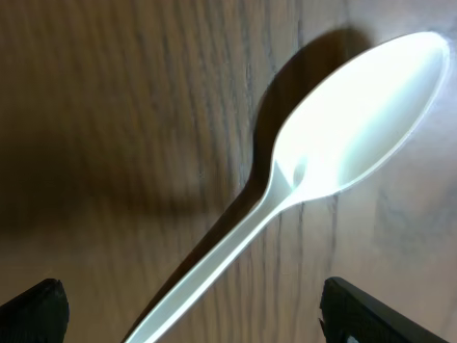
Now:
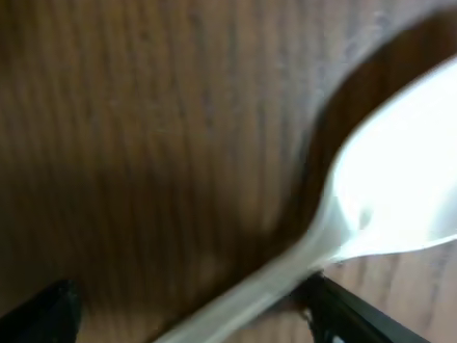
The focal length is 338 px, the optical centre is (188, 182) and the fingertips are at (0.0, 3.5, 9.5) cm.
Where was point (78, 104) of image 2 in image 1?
[59, 100]
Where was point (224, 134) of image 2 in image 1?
[167, 113]
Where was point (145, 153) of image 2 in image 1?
[113, 134]
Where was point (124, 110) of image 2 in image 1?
[94, 102]
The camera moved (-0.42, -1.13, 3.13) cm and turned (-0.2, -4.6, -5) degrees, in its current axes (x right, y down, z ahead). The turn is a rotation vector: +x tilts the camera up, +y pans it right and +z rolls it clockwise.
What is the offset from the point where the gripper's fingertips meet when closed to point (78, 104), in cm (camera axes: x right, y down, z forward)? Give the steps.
In image 1: (59, 100)
Lens distortion: small
Without the rotation = (59, 100) rotated by (0.2, 4.6, 5) degrees = (96, 91)
Parallax in x = 96 - 78 = 18 px
Pixels from centre = 96 - 188 = -92 px
Depth = (focal length * move right - pixels from centre * move ahead) / parallax = (338 * (-0.42) - (-92) * 3.13) / 18 = (-141.96 - (-287.96)) / 18 = 146 / 18 = 8.1 cm
Right of the camera = (x - centre x) * depth / focal length = (78 - 188) * 8.1 / 338 = -2.6 cm
Down from the camera = (y - centre y) * depth / focal length = (104 - 182) * 8.1 / 338 = -1.9 cm
From the fingertips = (right, down, depth) - fingertips = (-2.6, -1.9, 8.1) - (0.0, 3.5, 9.5) = (-2.6, -5.4, -1.4) cm
If I closed now, would that point be between the fingertips? no
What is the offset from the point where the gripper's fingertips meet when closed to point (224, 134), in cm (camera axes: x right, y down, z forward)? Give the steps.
In image 1: (167, 113)
Lens distortion: small
Without the rotation = (167, 113) rotated by (0.2, 4.6, 5) degrees = (200, 111)
Parallax in x = 200 - 224 = -24 px
Pixels from centre = 200 - 188 = 12 px
Depth = (focal length * move right - pixels from centre * move ahead) / parallax = (338 * (-0.42) - 12 * 3.13) / (-24) = (-141.96 - 37.56) / (-24) = -179.52 / (-24) = 7.5 cm
Right of the camera = (x - centre x) * depth / focal length = (224 - 188) * 7.5 / 338 = 0.8 cm
Down from the camera = (y - centre y) * depth / focal length = (134 - 182) * 7.5 / 338 = -1.1 cm
From the fingertips = (right, down, depth) - fingertips = (0.8, -1.1, 7.5) - (0.0, 3.5, 9.5) = (0.8, -4.6, -2.0) cm
If I closed now, would that point be between the fingertips? no
